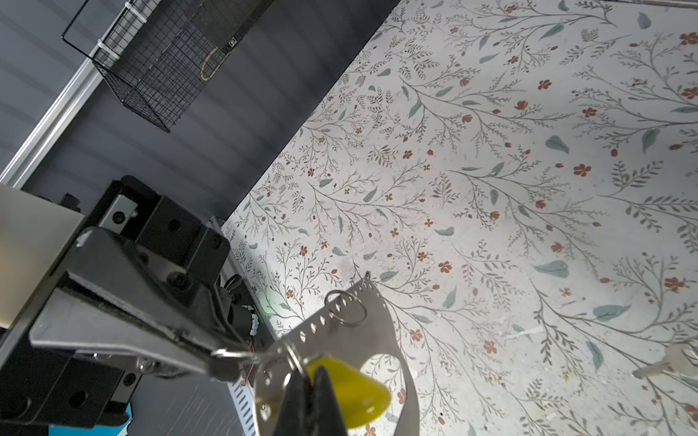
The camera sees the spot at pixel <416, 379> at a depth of 43.4 centimeters.
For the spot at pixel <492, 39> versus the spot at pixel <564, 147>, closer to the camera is the spot at pixel <564, 147>.
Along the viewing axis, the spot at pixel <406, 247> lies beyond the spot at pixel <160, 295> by 40.3 centimeters.
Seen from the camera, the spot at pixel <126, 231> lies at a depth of 15.0 centimeters.
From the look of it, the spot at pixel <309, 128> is 72.7 centimeters from the camera.
